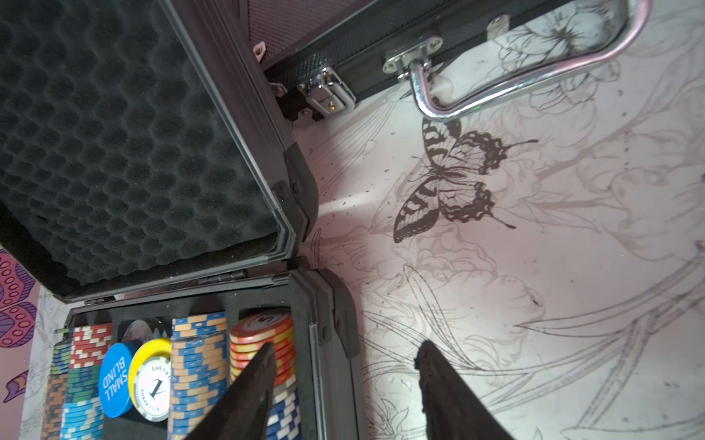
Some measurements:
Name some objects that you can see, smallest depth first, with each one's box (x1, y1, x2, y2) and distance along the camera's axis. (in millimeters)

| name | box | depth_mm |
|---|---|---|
| poker chip | [230, 328, 294, 361] | 124 |
| poker chip | [230, 327, 293, 353] | 125 |
| poker chip | [230, 307, 293, 345] | 132 |
| poker chip | [171, 378, 228, 400] | 144 |
| poker chip | [172, 340, 225, 360] | 144 |
| open black poker case | [0, 0, 565, 440] | 162 |
| poker chip | [133, 356, 171, 422] | 174 |
| poker chip | [128, 338, 172, 406] | 180 |
| poker chip | [98, 342, 137, 418] | 196 |

